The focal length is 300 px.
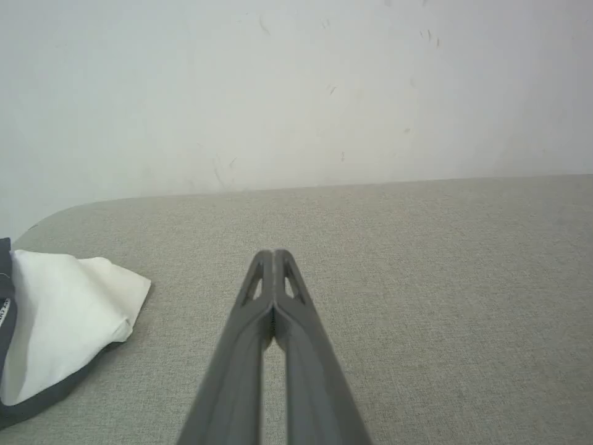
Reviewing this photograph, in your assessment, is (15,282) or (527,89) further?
(527,89)

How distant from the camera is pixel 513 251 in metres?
0.333

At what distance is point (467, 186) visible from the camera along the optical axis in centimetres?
48.1

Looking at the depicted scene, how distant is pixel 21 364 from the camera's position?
0.683 feet

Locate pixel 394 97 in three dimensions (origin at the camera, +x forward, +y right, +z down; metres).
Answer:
(0.575, 0.183, -0.235)

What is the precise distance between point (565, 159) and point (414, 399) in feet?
2.456

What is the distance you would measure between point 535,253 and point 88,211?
602mm

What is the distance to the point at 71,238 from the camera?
0.398 metres

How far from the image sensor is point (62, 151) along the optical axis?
580 millimetres

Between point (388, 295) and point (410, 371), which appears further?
point (388, 295)

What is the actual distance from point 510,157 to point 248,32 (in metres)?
0.601

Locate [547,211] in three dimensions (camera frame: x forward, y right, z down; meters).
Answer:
(0.409, 0.332, -0.015)

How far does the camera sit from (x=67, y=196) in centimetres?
63.7

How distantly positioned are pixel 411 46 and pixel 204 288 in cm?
52.2

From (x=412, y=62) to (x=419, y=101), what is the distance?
0.074 m

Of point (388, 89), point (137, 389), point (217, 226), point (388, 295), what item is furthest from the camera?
point (388, 89)

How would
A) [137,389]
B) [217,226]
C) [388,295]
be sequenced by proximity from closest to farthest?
[137,389], [388,295], [217,226]

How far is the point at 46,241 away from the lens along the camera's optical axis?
1.310ft

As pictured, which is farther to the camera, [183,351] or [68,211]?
[68,211]

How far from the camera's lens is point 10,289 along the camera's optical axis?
0.718 feet

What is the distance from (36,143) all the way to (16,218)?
218 mm

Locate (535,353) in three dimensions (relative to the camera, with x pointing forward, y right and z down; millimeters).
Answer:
(239, 185, 102)

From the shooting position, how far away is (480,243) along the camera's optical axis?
346mm
